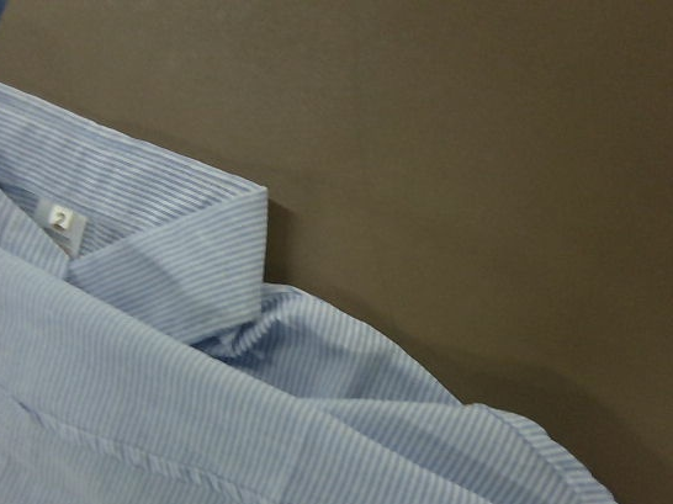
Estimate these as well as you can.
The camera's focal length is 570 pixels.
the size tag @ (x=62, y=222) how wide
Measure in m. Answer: 0.014 metres
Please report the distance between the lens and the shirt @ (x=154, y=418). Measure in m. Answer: 0.201 metres
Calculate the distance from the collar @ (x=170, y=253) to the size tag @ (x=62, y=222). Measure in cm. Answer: 5.6 centimetres
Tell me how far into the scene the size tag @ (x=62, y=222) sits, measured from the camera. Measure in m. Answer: 0.232 metres
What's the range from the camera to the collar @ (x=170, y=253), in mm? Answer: 210 millimetres
